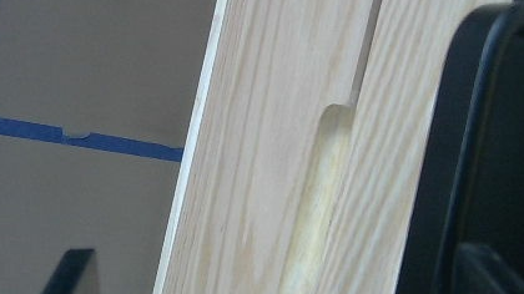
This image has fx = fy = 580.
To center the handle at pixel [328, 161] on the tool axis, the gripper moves 1.1 inches to the right and 0.1 inches up.
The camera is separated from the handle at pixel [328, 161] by 9.9 inches.
